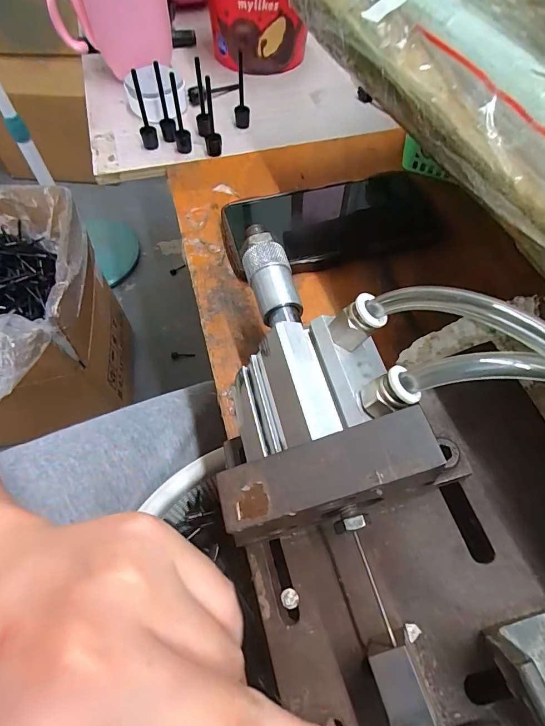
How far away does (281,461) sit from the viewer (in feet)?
0.41

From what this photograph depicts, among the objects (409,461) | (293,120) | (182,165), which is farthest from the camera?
(293,120)

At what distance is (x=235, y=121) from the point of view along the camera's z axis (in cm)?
38.9

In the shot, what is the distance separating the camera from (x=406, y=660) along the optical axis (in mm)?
127

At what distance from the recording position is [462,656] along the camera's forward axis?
14.8cm

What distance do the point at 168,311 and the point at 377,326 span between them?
42.73 inches

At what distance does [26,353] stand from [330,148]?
0.49m

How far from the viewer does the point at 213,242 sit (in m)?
0.31

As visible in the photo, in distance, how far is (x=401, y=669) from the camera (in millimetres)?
127

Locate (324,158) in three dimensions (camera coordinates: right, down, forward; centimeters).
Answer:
(4.8, -18.7, 35.6)

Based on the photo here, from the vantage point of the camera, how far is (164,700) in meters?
0.09

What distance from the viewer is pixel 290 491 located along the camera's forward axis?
121 millimetres

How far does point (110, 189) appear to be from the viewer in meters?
1.35

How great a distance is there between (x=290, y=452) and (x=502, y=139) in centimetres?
13.8

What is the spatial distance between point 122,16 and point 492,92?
39.4 centimetres

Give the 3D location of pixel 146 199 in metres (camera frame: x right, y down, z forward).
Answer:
(-0.445, -0.577, 1.373)

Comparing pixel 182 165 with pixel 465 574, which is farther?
pixel 182 165

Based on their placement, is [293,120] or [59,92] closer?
[293,120]

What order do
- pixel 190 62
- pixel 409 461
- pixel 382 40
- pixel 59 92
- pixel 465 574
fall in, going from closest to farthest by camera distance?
pixel 409 461
pixel 465 574
pixel 382 40
pixel 190 62
pixel 59 92

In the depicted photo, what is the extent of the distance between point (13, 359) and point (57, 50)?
114.3 cm

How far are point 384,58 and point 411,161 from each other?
0.574ft

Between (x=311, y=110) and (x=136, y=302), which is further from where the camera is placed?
(x=136, y=302)

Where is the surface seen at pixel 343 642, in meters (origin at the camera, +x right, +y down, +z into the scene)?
(0.029, 0.115, 0.160)
